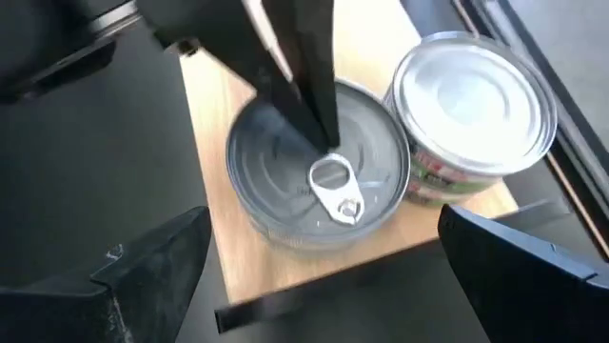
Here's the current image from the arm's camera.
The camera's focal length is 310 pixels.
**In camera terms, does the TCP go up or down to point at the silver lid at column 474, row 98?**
Up

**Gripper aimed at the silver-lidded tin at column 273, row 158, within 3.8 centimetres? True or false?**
True

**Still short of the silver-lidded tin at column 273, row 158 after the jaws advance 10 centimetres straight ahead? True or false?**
False

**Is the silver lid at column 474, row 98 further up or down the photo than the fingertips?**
Up

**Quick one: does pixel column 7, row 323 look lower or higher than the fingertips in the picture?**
Lower

